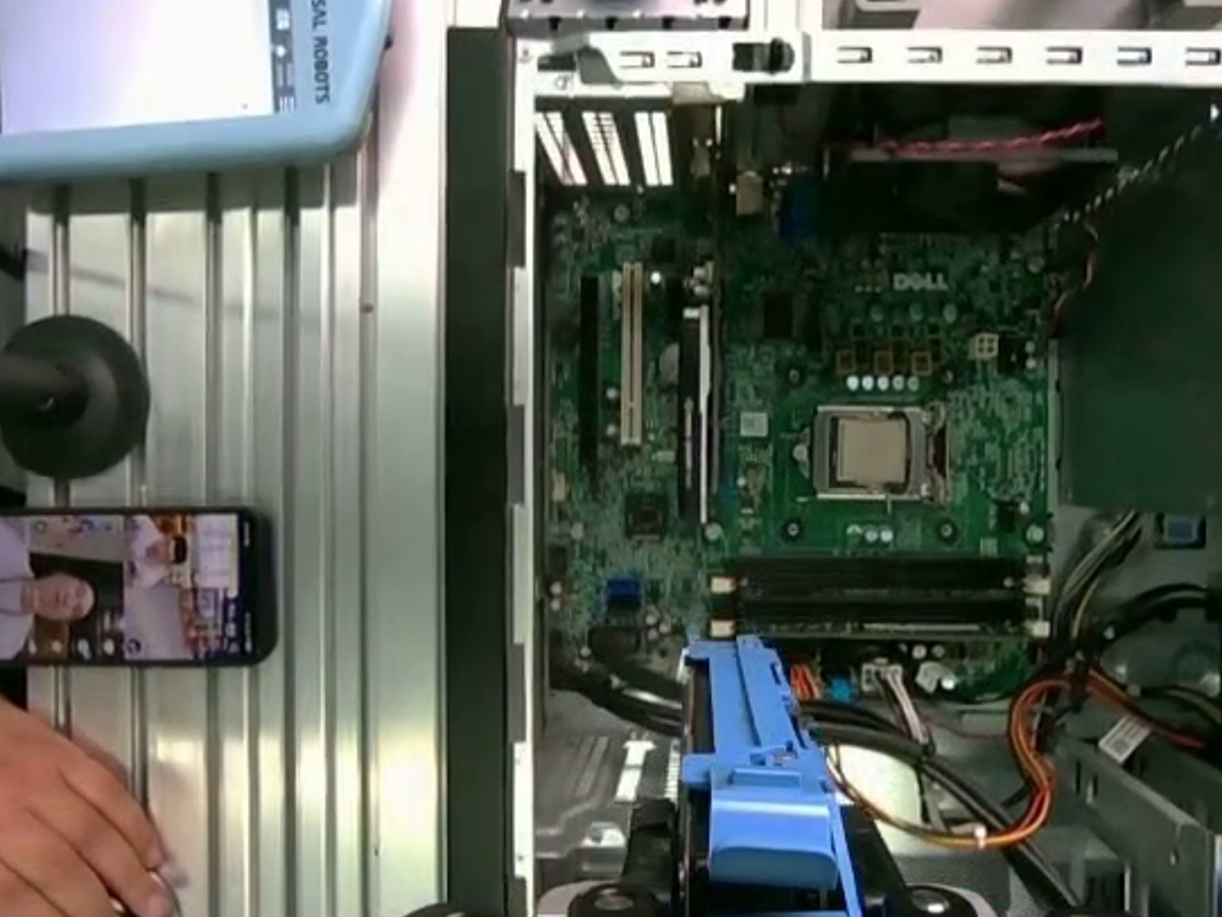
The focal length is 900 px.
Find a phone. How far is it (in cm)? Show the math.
Position in the image: (125, 586)
Endpoints: (123, 508), (128, 664)
Apparent size = sqrt((128 - 123)^2 + (664 - 508)^2) = 156 px
Actual size ≈ 7.8 cm
Distance from the camera = focal length * actual size / apparent size = 900 * 7.8 / 156 = 45.0 cm
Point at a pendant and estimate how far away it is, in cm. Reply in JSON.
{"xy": [161, 37], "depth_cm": 41.9}
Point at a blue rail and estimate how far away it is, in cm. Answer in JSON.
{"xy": [757, 802], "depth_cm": 13.0}
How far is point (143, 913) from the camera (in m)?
0.43
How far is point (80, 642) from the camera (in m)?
0.44
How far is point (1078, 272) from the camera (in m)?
0.42
